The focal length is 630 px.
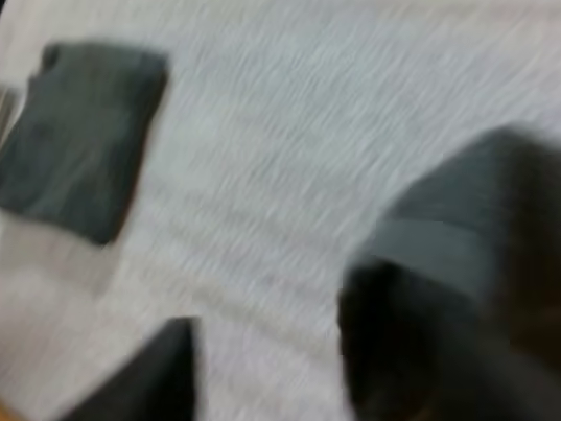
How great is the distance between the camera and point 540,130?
330mm

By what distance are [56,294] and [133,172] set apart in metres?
0.119

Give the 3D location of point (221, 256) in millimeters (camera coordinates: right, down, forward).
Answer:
(-39, 31, 426)

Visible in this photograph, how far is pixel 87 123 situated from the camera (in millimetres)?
474

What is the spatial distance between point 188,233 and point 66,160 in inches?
4.41

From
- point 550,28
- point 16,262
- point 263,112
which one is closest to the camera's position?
point 550,28

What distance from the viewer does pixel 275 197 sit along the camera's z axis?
411mm

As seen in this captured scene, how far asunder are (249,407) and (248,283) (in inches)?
3.02

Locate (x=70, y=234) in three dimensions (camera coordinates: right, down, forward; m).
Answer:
(-0.167, 0.019, 0.510)

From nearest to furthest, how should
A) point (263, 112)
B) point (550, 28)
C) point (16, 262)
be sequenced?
point (550, 28), point (263, 112), point (16, 262)

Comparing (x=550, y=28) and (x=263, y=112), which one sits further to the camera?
(x=263, y=112)

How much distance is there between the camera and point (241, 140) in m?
0.434

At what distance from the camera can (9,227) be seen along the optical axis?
1.810 feet

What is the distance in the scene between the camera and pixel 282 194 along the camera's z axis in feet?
1.340

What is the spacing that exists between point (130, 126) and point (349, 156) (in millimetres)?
169

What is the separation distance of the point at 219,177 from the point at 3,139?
25.0cm

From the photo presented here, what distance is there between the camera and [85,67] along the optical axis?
48.6 centimetres

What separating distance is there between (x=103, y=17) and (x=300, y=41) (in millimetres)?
201

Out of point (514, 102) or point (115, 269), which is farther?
point (115, 269)

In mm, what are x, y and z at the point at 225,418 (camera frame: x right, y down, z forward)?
(-35, 131, 402)

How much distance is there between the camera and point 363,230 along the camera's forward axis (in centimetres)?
37.4

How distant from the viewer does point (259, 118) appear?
1.407 ft

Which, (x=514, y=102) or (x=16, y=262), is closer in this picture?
(x=514, y=102)
